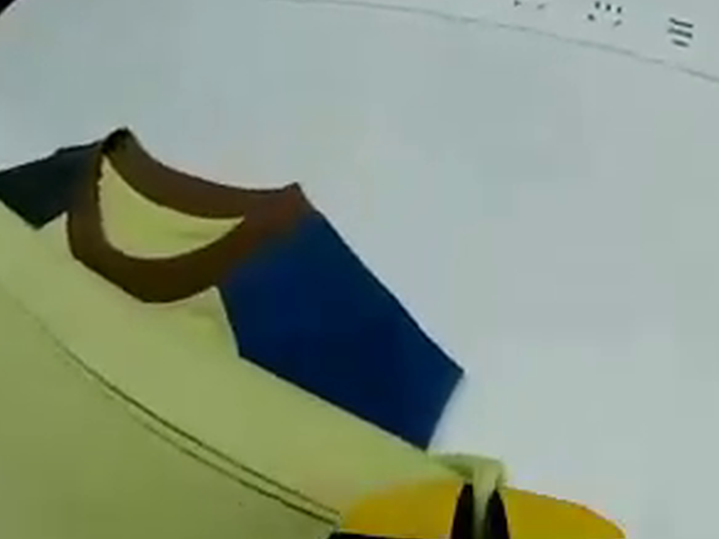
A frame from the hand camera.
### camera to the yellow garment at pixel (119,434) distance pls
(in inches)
6.6 in.

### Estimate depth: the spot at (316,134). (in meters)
0.228 m.

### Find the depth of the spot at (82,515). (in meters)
0.158 m.

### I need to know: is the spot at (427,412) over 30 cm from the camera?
No.

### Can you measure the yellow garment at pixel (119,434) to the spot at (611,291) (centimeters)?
18.2 cm.

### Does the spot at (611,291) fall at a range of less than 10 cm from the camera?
No.

